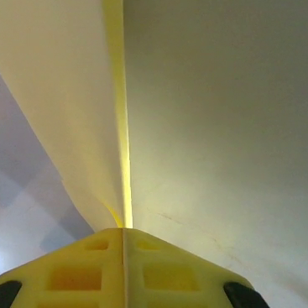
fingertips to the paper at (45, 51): 2.2 centimeters left, 4.9 centimeters up, 2.5 centimeters forward
